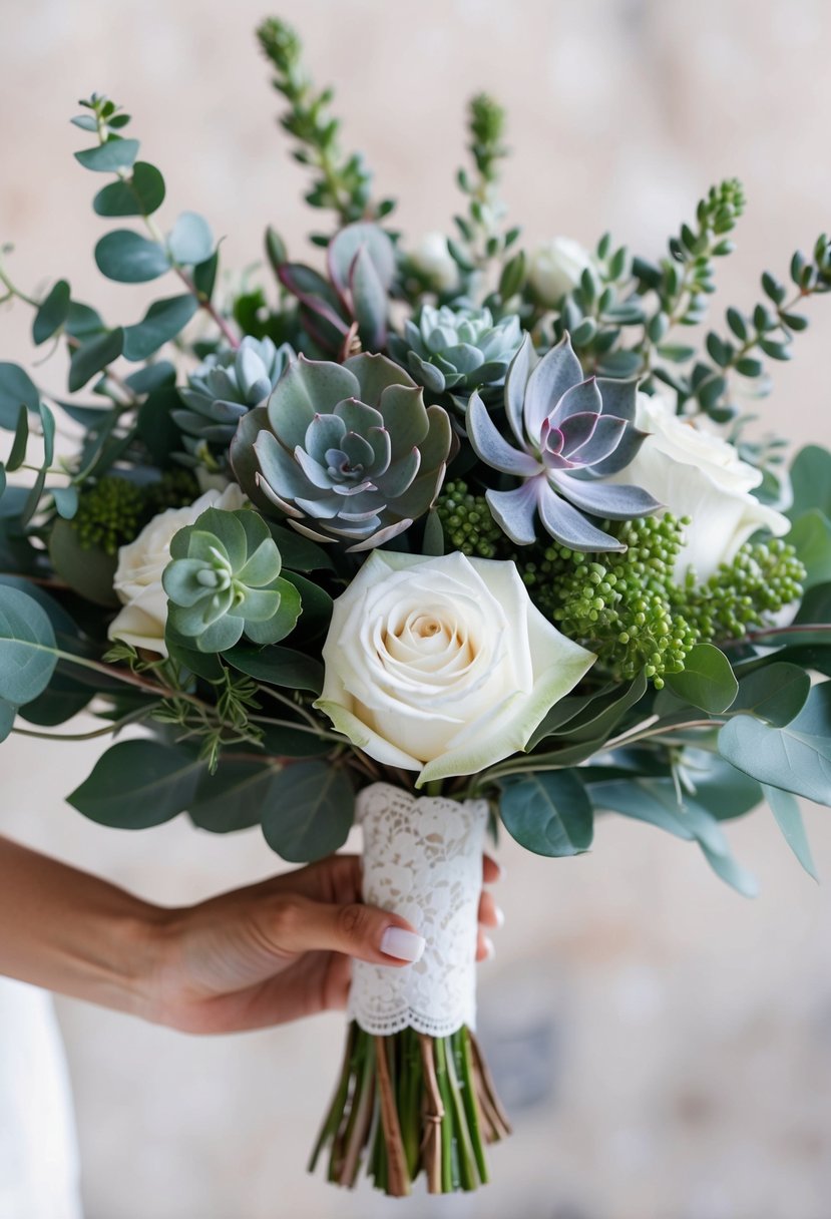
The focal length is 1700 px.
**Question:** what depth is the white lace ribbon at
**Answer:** 81.0 centimetres

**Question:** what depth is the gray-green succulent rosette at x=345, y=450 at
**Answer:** 69.6 centimetres

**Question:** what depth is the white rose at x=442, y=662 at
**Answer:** 68.4 centimetres

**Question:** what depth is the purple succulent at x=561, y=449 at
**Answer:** 70.6 centimetres

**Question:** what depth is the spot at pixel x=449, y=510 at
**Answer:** 71.7 centimetres

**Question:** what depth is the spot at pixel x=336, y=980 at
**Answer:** 100.7 centimetres

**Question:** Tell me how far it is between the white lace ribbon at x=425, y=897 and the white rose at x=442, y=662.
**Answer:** 17.1 centimetres

